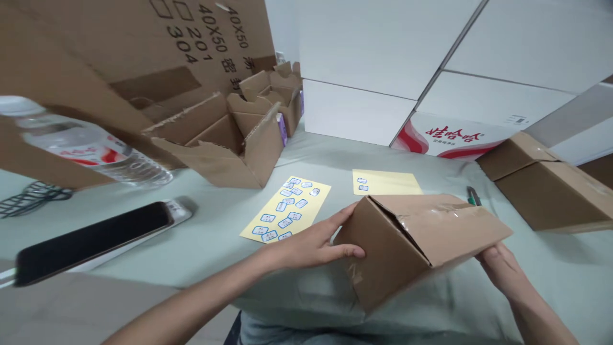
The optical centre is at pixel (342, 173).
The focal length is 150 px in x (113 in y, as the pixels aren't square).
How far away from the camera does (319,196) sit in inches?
15.20

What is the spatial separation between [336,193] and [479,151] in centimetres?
58.4

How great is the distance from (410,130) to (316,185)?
1.324 feet

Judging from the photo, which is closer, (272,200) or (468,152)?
(272,200)

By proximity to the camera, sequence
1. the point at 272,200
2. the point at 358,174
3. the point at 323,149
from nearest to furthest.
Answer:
the point at 272,200 < the point at 358,174 < the point at 323,149

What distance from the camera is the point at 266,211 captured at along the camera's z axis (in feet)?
1.12

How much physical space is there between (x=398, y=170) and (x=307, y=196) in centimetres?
31.9

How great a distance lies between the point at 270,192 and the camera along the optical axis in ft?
1.25

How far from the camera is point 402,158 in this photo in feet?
1.89

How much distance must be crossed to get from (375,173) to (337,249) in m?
0.34

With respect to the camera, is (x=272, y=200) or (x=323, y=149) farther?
(x=323, y=149)

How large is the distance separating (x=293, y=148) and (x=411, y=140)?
0.43 m

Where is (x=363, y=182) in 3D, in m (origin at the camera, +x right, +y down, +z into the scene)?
(0.063, 0.036, 0.445)

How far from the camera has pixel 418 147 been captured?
589 mm

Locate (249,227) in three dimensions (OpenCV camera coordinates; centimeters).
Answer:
(-19.1, 14.8, 31.2)

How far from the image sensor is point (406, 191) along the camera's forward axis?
442mm

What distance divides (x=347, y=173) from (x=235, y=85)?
479 mm

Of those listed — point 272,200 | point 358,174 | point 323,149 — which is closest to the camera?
point 272,200

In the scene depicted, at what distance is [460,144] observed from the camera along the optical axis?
1.779 feet

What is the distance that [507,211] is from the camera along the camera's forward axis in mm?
438

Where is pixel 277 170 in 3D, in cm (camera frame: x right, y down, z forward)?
(-18.4, -0.7, 43.2)

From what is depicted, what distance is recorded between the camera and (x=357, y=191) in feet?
1.37

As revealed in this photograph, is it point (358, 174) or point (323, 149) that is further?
point (323, 149)
